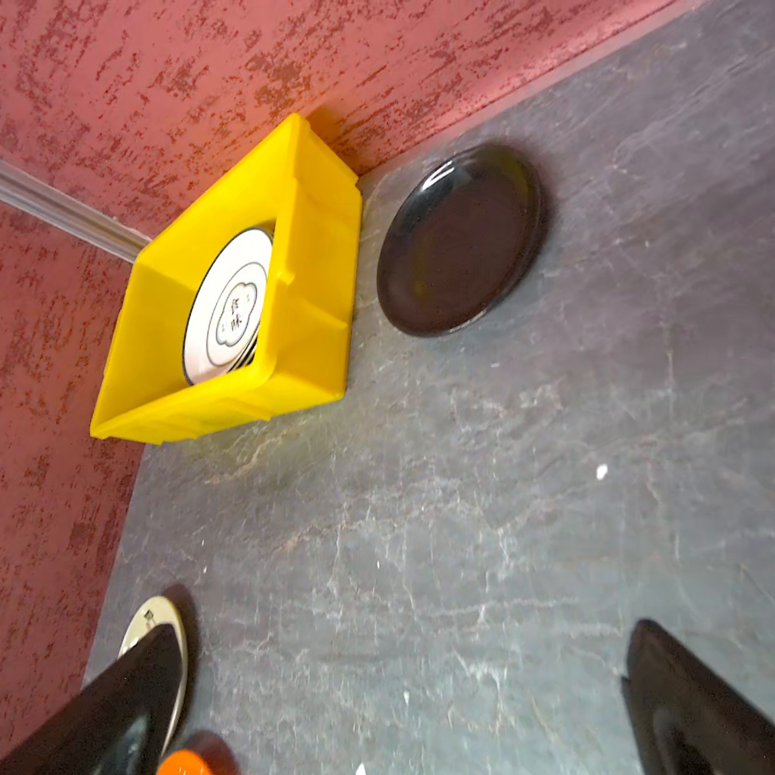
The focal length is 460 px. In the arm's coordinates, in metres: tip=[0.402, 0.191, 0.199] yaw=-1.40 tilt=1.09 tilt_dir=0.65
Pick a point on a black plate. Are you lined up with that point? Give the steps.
Black plate: at (460, 245)
Going straight down, the gripper lands at: (644, 634)
Offset right in the picture ≈ -0.073 m
Offset up in the picture ≈ 0.258 m
Picture right, in the arm's axes = (cos(yaw), sin(yaw)) = (cos(-1.40), sin(-1.40)) = (0.170, -0.985)
Picture up, in the arm's axes = (-sin(yaw), cos(yaw)) = (0.985, 0.170)
Move = offset right * picture right + offset up * picture up = -0.073 * (0.170, -0.985) + 0.258 * (0.985, 0.170) = (0.242, 0.116) m
New position = tip + move = (0.402, 0.191) + (0.242, 0.116) = (0.644, 0.307) m
Length of the move = sqrt(0.242^2 + 0.116^2) = 0.268 m
Lined up (within 0.02 m)? 0.268 >= 0.02, so no
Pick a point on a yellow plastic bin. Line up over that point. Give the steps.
Yellow plastic bin: at (289, 189)
Going straight down, the gripper lands at: (644, 634)
Offset right in the picture ≈ -0.175 m
Offset up in the picture ≈ 0.312 m
Picture right, in the arm's axes = (cos(yaw), sin(yaw)) = (cos(-1.40), sin(-1.40)) = (0.170, -0.985)
Picture up, in the arm's axes = (-sin(yaw), cos(yaw)) = (0.985, 0.170)
Move = offset right * picture right + offset up * picture up = -0.175 * (0.170, -0.985) + 0.312 * (0.985, 0.170) = (0.278, 0.225) m
New position = tip + move = (0.402, 0.191) + (0.278, 0.225) = (0.680, 0.416) m
Length of the move = sqrt(0.278^2 + 0.225^2) = 0.358 m
Lined up before moving (within 0.02 m)? 0.358 >= 0.02, so no
